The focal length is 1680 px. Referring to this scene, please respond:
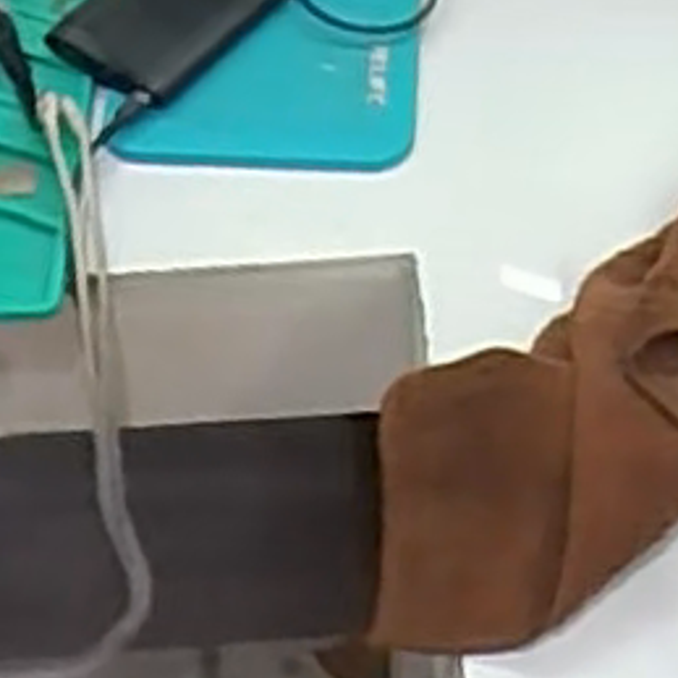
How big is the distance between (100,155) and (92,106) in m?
0.035

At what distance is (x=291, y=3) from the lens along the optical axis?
0.773m

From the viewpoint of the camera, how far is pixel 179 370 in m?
0.775

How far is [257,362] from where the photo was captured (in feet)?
2.520

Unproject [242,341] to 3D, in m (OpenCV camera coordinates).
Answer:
(-0.043, 0.001, 0.751)

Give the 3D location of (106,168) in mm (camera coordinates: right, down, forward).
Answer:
(-101, -75, 738)

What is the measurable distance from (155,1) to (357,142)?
0.432 feet

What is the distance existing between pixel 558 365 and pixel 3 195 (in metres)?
0.259

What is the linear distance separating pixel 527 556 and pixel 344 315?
6.19 inches

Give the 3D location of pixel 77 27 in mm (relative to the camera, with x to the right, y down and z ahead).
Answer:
(-118, -140, 756)

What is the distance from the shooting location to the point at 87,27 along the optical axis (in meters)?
0.758

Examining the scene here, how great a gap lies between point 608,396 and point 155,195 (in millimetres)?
249

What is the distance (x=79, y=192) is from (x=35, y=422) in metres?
0.137

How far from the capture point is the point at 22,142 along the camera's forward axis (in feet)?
2.407

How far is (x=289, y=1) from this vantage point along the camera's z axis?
0.775 meters

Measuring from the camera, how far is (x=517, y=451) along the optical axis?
2.001 ft

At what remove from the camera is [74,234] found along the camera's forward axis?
27.39 inches

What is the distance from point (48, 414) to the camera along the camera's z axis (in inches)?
31.24
